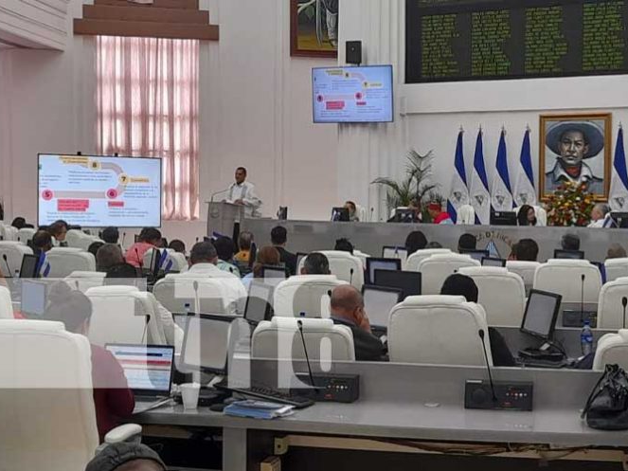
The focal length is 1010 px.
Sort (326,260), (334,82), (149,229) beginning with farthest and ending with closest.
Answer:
(334,82), (149,229), (326,260)

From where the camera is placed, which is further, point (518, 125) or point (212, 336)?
point (518, 125)

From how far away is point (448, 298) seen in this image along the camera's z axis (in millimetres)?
4941

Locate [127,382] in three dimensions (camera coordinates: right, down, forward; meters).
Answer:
(-0.78, 0.61, 4.21)

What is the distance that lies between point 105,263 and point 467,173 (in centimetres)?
938

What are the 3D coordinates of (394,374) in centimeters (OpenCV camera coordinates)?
(35, 61, 442)

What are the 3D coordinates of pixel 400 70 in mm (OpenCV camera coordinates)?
(1436, -2745, 16835)

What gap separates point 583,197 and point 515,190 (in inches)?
80.4

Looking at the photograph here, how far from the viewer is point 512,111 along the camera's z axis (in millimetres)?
16418

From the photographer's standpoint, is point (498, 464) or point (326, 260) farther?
point (326, 260)

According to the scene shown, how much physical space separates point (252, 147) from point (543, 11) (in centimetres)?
612

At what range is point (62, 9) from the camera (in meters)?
18.7

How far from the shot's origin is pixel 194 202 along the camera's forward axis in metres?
19.1

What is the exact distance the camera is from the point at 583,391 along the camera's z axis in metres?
4.24

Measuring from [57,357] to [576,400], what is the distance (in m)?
2.13

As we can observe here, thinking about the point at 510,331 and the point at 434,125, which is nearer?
the point at 510,331

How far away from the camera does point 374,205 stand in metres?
17.0

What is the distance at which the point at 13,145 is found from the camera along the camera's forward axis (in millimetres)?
19082

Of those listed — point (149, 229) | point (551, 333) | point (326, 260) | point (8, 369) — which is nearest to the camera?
point (8, 369)

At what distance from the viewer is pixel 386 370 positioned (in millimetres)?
4432

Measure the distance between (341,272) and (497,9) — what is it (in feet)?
26.7

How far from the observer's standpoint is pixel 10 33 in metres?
17.1

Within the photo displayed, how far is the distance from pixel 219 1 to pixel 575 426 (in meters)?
16.2
